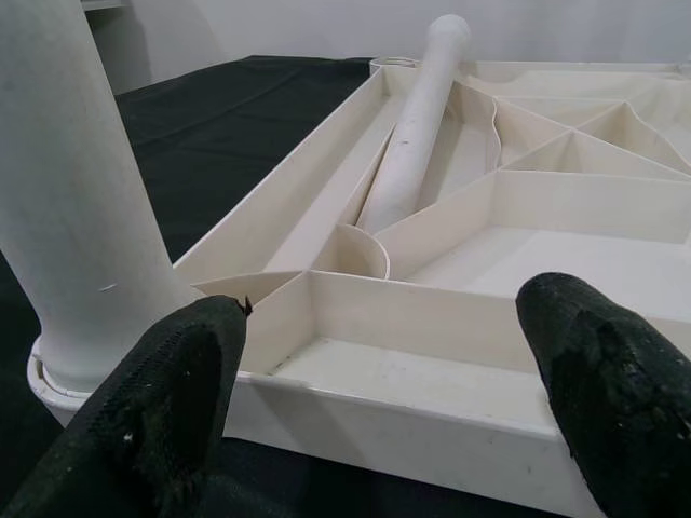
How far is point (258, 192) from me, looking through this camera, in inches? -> 7.9
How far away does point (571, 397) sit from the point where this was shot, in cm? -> 7.7
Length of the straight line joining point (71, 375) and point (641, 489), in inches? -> 5.1
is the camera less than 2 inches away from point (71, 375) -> no
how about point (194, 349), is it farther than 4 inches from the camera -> no
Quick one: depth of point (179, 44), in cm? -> 86.4
